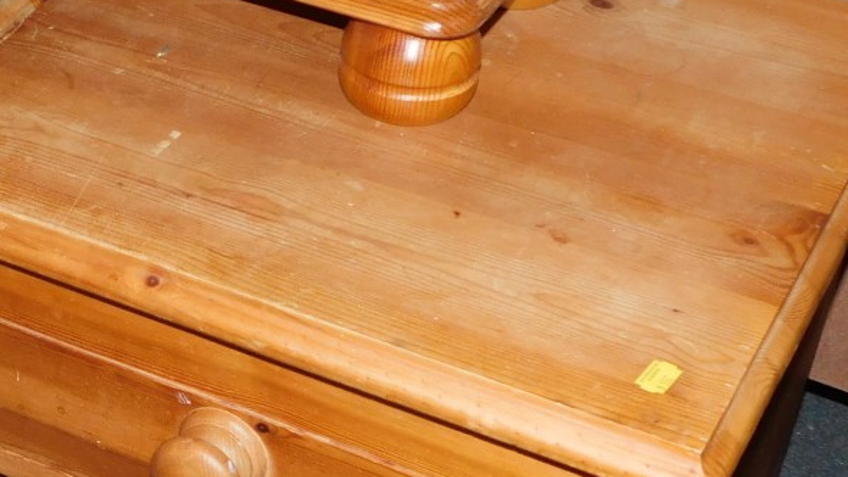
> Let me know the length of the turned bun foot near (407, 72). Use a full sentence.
Based on the photo, the length of the turned bun foot near (407, 72) is estimated at 0.08 m.
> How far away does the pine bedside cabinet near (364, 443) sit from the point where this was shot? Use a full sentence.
The pine bedside cabinet near (364, 443) has a depth from the camera of 1.51 m.
